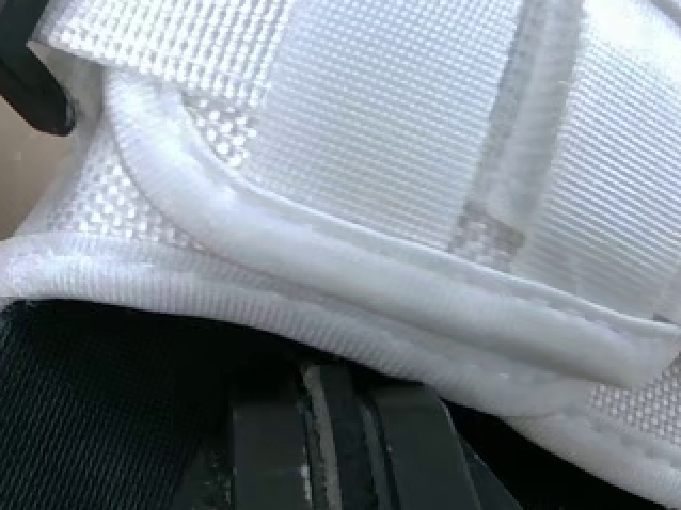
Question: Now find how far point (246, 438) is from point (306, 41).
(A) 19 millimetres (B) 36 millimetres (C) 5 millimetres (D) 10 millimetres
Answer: B

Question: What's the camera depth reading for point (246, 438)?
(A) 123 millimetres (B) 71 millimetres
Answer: B

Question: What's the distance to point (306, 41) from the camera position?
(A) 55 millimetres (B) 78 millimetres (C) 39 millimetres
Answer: B

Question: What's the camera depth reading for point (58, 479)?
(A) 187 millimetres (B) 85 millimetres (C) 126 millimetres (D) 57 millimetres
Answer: B

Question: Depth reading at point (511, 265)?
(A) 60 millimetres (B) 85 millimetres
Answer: B

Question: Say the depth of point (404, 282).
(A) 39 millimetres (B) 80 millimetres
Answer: B

